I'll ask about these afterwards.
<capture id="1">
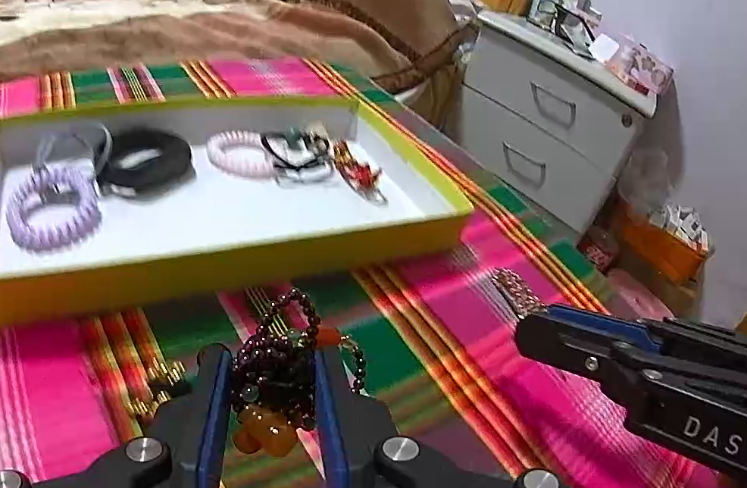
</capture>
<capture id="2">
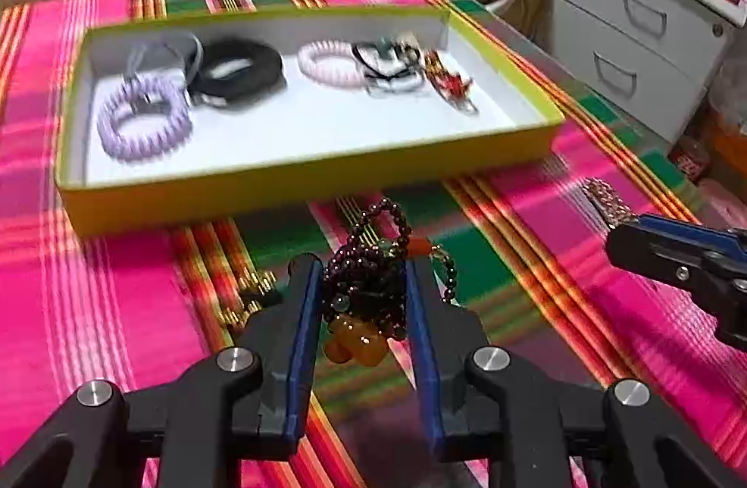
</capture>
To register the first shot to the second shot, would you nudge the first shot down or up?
up

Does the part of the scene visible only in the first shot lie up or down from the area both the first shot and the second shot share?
up

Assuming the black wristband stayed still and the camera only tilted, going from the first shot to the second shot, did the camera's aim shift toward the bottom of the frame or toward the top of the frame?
toward the bottom of the frame

